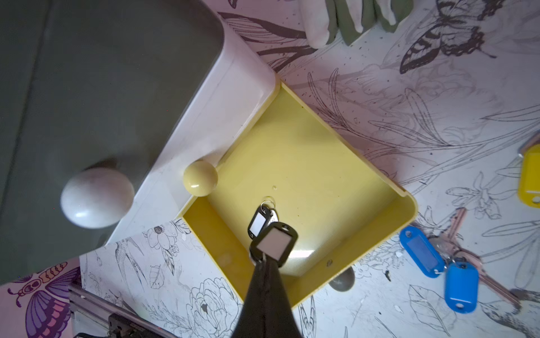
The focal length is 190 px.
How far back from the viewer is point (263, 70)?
145 millimetres

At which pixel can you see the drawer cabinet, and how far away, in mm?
(87,87), 69 mm

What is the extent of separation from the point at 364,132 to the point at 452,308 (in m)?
0.18

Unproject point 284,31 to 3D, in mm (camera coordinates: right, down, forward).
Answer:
(23, -154, 234)

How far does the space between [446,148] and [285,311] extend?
206 mm

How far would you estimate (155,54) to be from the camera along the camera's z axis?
0.252ft

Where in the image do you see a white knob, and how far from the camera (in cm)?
[96,197], 9.1 cm

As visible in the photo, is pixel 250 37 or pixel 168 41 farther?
pixel 250 37

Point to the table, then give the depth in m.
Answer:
(380, 73), 0.195 m

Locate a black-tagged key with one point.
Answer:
(275, 242)

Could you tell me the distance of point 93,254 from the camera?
47.2 centimetres

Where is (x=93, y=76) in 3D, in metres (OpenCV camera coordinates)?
(-0.062, -0.030, 0.068)

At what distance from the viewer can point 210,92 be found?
11.5 cm

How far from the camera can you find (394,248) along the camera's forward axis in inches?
7.88

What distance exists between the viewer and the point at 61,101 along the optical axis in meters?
0.07

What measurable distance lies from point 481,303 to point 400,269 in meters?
0.06

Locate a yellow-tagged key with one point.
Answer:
[530, 181]

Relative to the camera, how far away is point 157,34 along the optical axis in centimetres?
7.2

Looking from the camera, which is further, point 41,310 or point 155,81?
point 41,310

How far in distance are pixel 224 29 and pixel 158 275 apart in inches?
16.66

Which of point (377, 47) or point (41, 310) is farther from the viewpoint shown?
point (41, 310)

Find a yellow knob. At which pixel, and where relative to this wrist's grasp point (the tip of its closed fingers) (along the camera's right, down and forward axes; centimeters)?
(200, 177), offset (-5.4, -4.2, 6.2)

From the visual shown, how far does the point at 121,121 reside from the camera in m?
0.09
